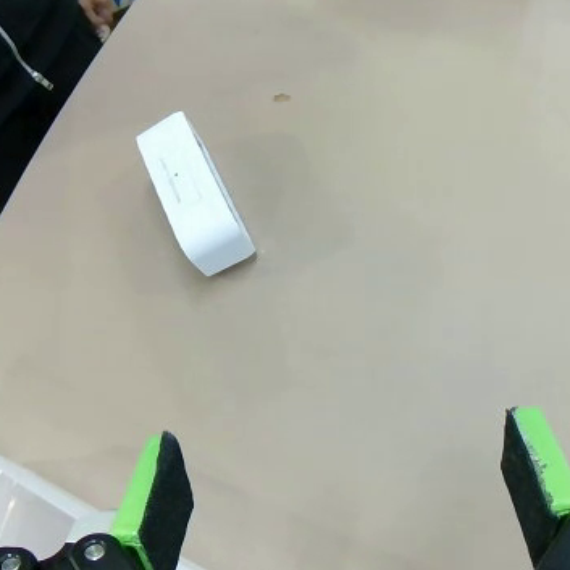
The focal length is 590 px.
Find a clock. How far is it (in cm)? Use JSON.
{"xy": [196, 192], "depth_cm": 45.3}
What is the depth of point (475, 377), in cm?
44.6
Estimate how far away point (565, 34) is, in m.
0.545
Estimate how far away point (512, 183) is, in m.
0.497
